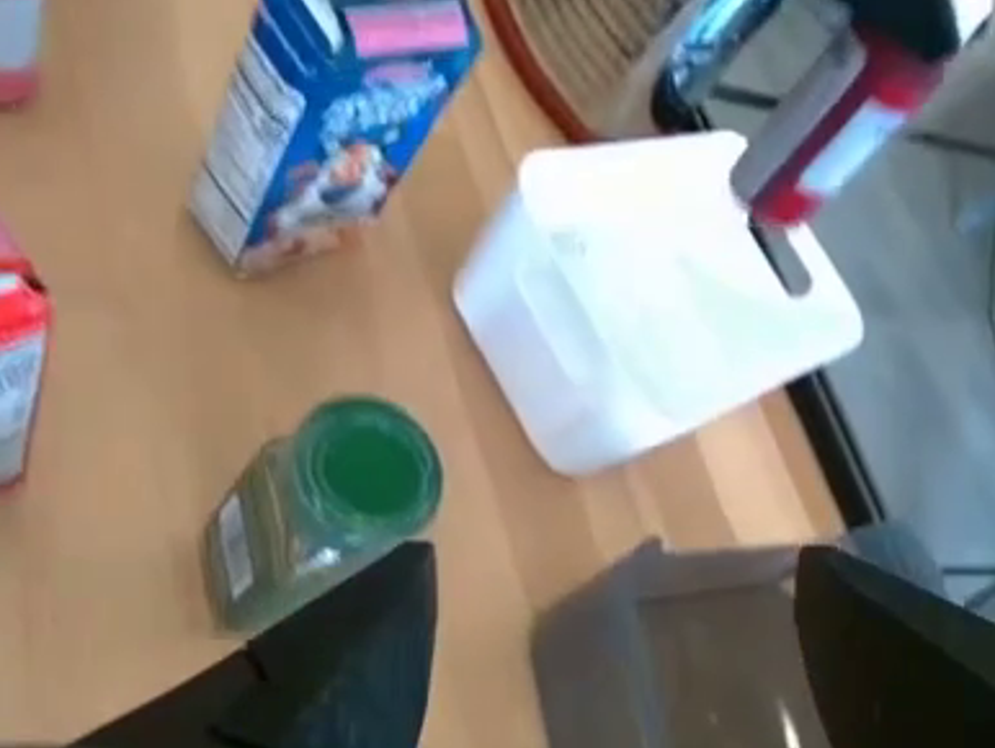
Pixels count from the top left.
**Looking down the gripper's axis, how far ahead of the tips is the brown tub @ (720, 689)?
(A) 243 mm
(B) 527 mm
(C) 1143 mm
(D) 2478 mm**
A

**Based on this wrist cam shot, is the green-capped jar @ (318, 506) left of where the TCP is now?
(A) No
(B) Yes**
B

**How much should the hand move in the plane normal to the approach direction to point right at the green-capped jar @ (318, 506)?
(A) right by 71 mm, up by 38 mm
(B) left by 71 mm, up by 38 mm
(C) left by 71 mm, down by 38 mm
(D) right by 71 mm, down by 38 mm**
C

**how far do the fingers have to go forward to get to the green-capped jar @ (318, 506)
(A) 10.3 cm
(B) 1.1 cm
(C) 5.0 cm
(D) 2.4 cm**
A

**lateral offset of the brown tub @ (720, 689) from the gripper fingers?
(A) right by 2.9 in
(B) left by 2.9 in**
A

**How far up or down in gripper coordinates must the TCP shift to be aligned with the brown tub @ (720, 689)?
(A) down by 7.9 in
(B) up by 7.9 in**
A

